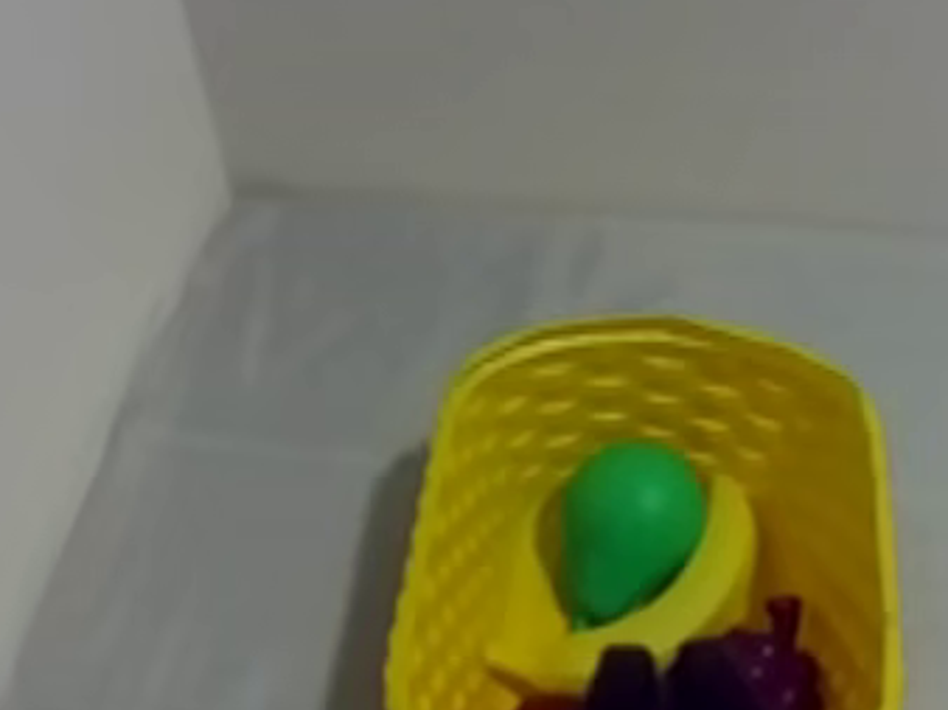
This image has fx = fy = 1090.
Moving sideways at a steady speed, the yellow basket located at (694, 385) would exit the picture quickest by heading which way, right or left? right
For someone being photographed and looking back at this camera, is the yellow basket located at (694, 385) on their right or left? left
